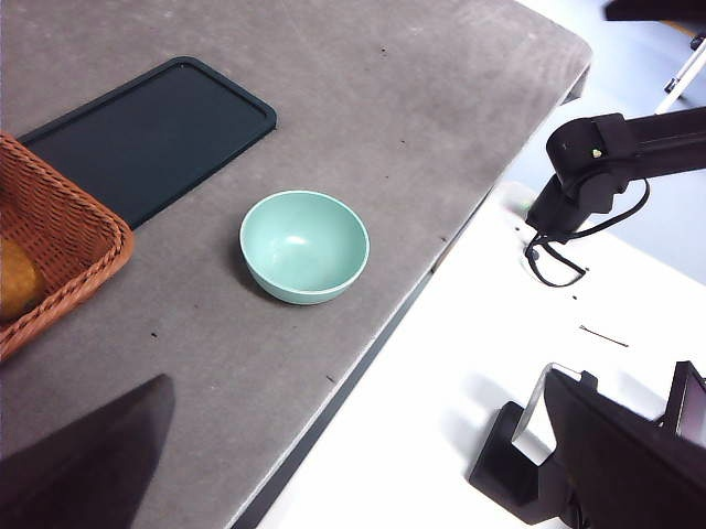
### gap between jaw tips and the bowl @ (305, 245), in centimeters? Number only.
40.6

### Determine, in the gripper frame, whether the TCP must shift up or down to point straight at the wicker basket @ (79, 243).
down

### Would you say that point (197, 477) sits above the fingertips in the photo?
no

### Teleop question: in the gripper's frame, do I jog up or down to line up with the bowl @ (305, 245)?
down

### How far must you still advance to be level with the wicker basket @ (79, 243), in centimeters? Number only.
31.6

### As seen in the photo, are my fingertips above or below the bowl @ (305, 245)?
below

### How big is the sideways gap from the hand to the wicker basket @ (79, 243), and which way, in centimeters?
24.8 to the left

